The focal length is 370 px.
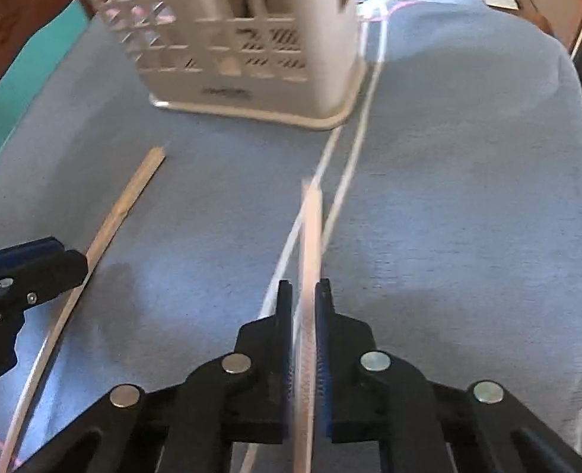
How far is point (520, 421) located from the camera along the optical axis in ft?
0.181

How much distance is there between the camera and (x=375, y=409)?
70 millimetres

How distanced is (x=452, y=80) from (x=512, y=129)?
0.042 meters

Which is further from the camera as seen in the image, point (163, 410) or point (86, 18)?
point (86, 18)

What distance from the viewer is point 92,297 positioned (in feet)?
0.530

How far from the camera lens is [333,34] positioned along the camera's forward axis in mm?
140

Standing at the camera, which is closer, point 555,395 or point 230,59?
point 555,395

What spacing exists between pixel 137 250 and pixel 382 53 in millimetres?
178

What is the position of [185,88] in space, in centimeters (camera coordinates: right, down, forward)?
(-6.1, -8.4, 19.2)

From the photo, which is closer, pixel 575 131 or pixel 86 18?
pixel 575 131

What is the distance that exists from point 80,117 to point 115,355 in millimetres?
174

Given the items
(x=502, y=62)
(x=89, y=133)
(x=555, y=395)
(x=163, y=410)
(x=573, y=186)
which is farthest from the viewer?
(x=89, y=133)

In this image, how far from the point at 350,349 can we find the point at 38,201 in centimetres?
21.8

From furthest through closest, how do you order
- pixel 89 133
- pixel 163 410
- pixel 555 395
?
pixel 89 133 > pixel 555 395 > pixel 163 410

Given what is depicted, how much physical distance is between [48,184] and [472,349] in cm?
25.4

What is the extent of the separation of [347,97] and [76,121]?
19.0 centimetres

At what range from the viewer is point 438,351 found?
0.404 ft

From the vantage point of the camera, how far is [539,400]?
10.2 cm

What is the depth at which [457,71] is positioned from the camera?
0.165 m

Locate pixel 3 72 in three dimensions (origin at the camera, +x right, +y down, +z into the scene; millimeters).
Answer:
(-215, -112, 187)

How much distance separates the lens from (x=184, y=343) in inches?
5.71

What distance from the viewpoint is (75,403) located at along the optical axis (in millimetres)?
138

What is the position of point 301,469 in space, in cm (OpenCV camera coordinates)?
(0.3, 8.6, 11.4)
